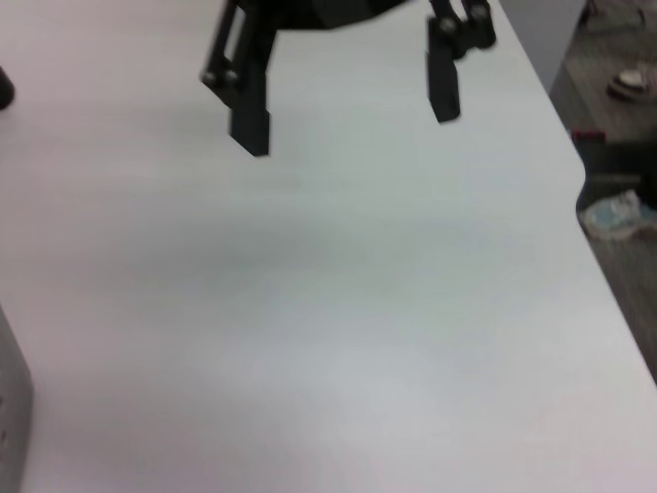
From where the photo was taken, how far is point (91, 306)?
351 millimetres

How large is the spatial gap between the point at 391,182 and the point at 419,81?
0.449ft

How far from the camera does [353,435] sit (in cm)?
30.7

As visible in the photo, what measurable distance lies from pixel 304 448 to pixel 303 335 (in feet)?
0.215

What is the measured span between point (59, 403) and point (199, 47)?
0.344 meters

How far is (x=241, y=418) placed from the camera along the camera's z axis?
310mm

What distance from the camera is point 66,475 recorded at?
0.940 ft

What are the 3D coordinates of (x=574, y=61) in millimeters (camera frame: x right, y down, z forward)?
(852, -641, 2134)

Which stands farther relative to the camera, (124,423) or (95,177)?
(95,177)

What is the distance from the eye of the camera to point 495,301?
37.1 cm

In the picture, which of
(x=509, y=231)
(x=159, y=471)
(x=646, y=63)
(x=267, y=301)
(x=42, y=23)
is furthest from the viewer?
(x=646, y=63)

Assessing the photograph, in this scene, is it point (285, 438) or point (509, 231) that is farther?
point (509, 231)

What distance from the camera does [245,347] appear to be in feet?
1.109

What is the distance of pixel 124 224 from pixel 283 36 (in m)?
0.261

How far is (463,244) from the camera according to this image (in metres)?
0.401

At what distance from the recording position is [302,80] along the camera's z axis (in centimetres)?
52.1

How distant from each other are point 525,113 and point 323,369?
29.6 centimetres

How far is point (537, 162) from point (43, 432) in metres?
0.366

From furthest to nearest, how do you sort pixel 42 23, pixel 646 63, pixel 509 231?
pixel 646 63
pixel 42 23
pixel 509 231

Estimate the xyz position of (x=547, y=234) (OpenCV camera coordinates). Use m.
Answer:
(0.148, -0.010, 0.412)

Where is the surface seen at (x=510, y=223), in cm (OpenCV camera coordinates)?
(12.5, -1.8, 41.7)

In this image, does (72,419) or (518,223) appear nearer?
(72,419)

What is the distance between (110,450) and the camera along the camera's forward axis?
0.296 meters
